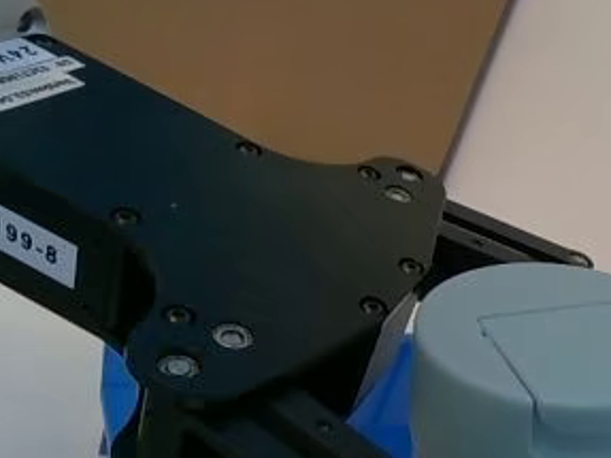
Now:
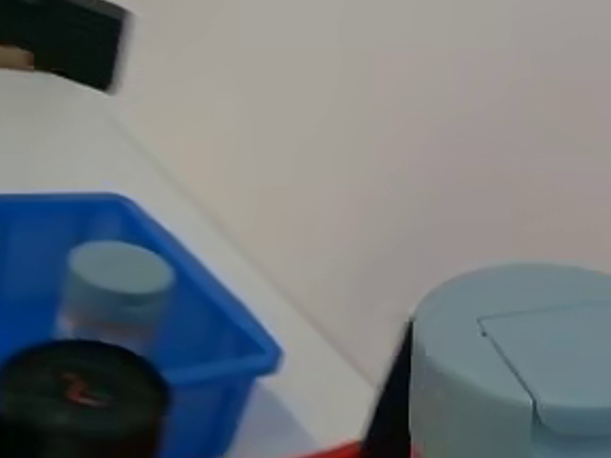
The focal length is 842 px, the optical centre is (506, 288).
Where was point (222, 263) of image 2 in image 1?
hidden
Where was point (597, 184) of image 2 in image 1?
out of view
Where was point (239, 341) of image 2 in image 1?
out of view
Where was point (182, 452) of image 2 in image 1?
out of view
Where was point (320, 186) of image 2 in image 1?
out of view
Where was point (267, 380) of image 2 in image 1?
out of view
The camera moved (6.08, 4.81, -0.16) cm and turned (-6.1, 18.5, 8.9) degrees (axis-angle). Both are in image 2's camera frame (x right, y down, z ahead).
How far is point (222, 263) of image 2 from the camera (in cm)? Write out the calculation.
In image 1: hidden, so can't triangulate
Depth by eye ≈ 63.0 cm
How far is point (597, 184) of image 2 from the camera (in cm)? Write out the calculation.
In image 1: out of view, so can't triangulate
Depth by eye ≈ 45.6 cm
